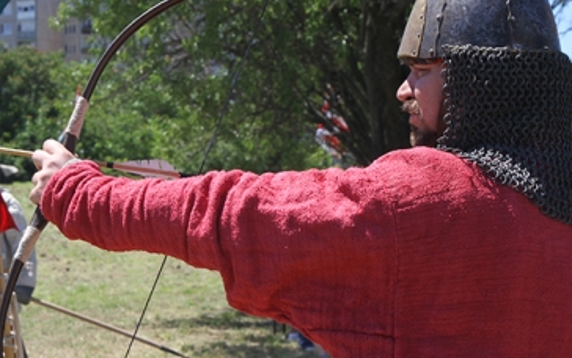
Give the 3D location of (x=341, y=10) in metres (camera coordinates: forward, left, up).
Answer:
(11.05, -0.54, 1.66)

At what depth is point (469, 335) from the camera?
1.83 meters

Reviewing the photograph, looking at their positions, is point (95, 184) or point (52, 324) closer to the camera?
point (95, 184)

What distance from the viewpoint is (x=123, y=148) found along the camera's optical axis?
28636mm

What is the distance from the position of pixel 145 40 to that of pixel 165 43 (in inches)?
14.1

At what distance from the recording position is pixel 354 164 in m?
13.0

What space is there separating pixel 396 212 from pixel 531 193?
0.79 ft

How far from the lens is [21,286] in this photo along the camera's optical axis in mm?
6671

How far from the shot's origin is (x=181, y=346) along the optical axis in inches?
445

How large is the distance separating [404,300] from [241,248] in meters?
0.28

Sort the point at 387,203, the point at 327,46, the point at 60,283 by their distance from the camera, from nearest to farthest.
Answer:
the point at 387,203
the point at 327,46
the point at 60,283

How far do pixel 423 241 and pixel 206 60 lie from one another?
8976mm

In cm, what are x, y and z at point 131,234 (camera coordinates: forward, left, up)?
(190, 27, -10)

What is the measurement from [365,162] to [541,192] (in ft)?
34.0

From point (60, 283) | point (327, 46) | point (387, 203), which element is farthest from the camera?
point (60, 283)

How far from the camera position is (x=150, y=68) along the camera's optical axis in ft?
38.1

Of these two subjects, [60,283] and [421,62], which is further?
[60,283]

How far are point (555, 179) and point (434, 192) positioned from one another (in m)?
0.24

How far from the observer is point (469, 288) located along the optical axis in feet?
6.00

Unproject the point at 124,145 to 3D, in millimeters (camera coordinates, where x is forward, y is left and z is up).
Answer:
(28766, 4194, 885)

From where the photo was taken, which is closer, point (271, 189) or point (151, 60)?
point (271, 189)

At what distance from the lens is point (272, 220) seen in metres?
1.83

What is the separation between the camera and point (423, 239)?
1.81 meters
